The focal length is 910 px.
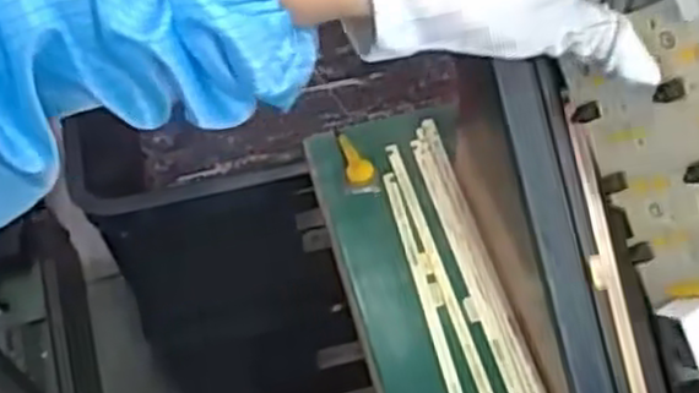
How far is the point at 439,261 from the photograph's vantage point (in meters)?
0.55

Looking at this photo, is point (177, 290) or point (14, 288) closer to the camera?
point (177, 290)

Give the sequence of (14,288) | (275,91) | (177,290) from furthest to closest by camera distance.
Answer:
(14,288)
(177,290)
(275,91)

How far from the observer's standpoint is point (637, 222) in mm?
408

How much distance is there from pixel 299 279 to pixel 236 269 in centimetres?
7.6

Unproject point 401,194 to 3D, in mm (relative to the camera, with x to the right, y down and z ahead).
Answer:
(34, -2, 574)

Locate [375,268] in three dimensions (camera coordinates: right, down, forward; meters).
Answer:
(0.017, 0.044, 0.561)

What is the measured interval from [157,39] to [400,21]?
86 millimetres

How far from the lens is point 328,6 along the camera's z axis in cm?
33.6

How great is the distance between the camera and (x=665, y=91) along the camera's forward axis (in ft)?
1.16

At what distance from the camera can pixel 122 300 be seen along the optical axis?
1.42m

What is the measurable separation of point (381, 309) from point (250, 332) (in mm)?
554

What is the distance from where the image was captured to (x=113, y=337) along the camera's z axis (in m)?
1.38

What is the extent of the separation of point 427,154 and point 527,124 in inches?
6.10

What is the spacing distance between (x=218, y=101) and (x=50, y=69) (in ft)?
0.21

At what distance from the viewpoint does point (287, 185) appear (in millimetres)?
822

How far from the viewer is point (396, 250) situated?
1.837 ft

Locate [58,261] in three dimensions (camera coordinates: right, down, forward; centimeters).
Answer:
(-39.1, 8.7, 124.7)

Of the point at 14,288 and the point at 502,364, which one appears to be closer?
the point at 502,364

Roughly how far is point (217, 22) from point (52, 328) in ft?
3.26

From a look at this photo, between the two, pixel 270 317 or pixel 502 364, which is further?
pixel 270 317

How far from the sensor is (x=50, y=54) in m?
0.34

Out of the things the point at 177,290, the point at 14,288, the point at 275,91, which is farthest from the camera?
the point at 14,288
